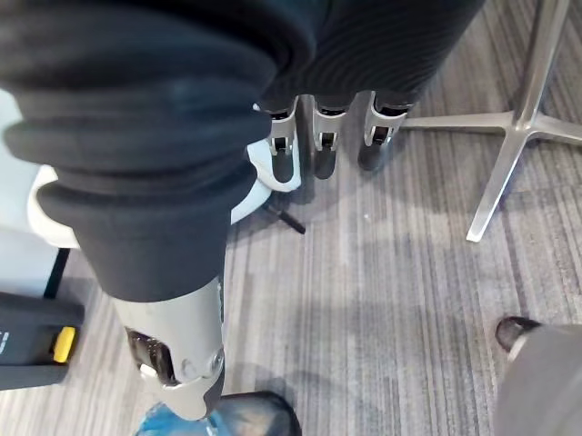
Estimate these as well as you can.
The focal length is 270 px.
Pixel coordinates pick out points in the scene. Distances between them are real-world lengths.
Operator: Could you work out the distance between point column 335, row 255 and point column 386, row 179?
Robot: It's about 22.3 cm.
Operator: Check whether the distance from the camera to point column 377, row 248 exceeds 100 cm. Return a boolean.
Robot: False
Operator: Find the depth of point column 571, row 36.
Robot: 55.6 cm.
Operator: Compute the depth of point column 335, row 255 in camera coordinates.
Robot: Its depth is about 66.6 cm.
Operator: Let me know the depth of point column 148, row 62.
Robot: Around 3.4 cm.
